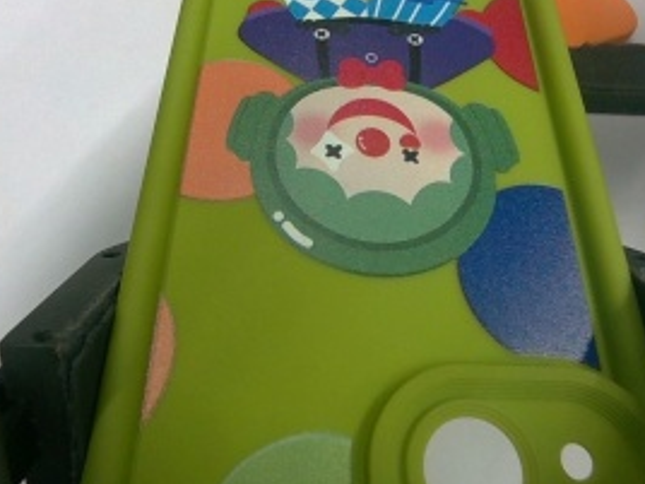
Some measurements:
(1) Along the viewing direction, how far away is the green case seen at (x=352, y=282)? (in centimeters)
Solution: 7
(2) What's the distance from my viewpoint to pixel (x=87, y=451)? (in centimeters)
Solution: 6
(3) Pixel (x=439, y=302) is how far from the camera? (in centimeters)
Solution: 7
(4) Taking depth into account, what's the distance between pixel (x=241, y=309) and pixel (x=285, y=102)? (in centimeters)
Solution: 4
(5) camera to pixel (x=275, y=463) distance pls
(in centimeters)
Solution: 6
(6) What's the camera depth reading for pixel (x=316, y=63)? (in centimeters)
Solution: 9
